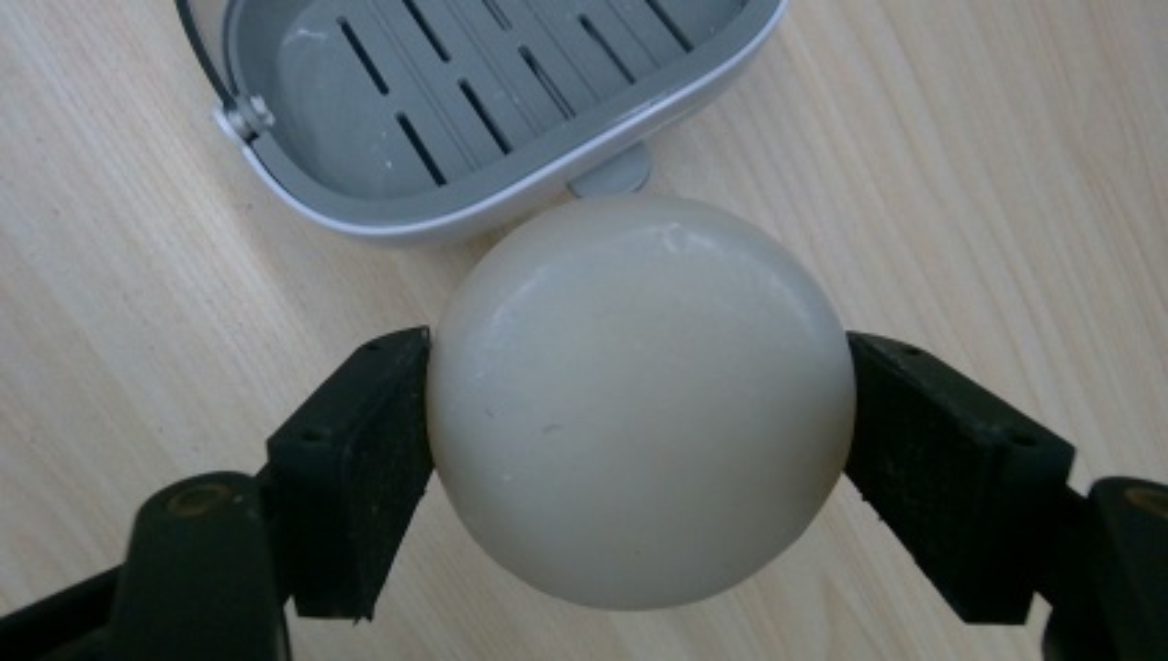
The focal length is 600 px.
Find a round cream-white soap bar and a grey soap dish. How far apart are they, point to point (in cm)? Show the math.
Round cream-white soap bar: at (643, 397), depth ≈ 7.6 cm
Grey soap dish: at (420, 114), depth ≈ 14.7 cm
Offset in the image plane ≈ 7.8 cm
Depth offset = 14.7 - 7.6 = 7.1 cm
Straight-line distance = sqrt(offset in the image plane^2 + depth offset^2) = sqrt(7.8^2 + 7.1^2) = 10.5 cm
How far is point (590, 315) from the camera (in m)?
0.076
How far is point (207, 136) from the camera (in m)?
0.164
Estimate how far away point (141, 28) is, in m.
0.160
